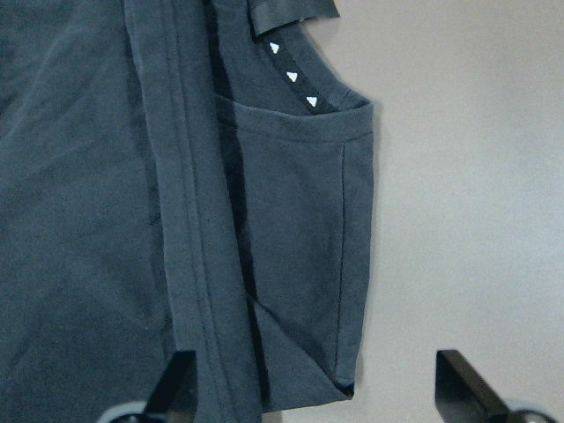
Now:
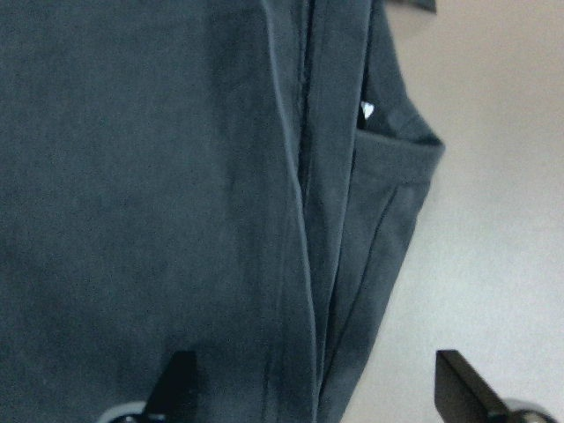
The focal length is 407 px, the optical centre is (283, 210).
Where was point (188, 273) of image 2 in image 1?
[255, 179]
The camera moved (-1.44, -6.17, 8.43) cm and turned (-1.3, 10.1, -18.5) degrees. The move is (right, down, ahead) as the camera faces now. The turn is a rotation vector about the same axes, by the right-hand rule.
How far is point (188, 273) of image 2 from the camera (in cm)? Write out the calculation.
Match in image 1: (255, 179)
Lens distortion: small
With the camera's turn undone = (255, 179) rotated by (1.3, -10.1, 18.5) degrees = (196, 150)
Parallax in y = 150 - 273 = -123 px
Pixels from centre = 150 - 210 = -60 px
Depth = (focal length · move down - pixels from centre · move ahead) / parallax = (407 · (-6.17) - (-60) · 8.43) / (-123) = (-2511.19 - (-505.8)) / (-123) = -2005.39 / (-123) = 16.3 cm
